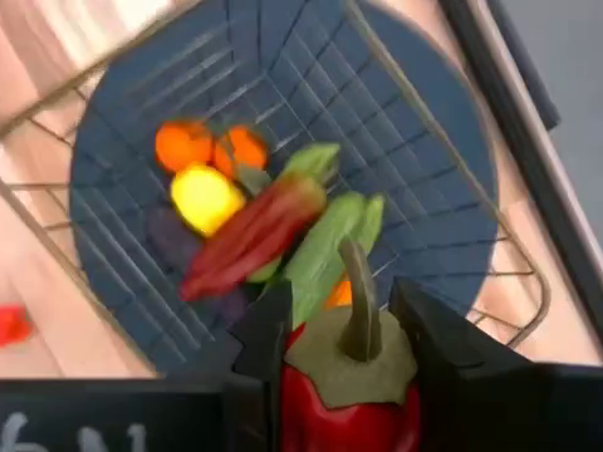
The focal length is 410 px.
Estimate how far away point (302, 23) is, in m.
0.36
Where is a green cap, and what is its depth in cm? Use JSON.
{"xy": [359, 349], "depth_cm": 7.9}
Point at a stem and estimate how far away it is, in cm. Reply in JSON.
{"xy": [359, 295], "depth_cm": 8.2}
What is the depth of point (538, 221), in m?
0.40
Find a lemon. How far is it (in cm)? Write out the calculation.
Pixel: (201, 197)
Endpoints: (181, 171), (225, 220)
Size in the image = sqrt((225 - 181)^2 + (220 - 171)^2) = 66 px
Real size: about 4.9 cm
Distance from the camera = focal length * real size / size in the image = 410 * 4.9 / 66 = 30.4 cm
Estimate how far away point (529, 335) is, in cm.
40.4
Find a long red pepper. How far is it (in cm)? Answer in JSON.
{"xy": [249, 232], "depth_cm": 28.8}
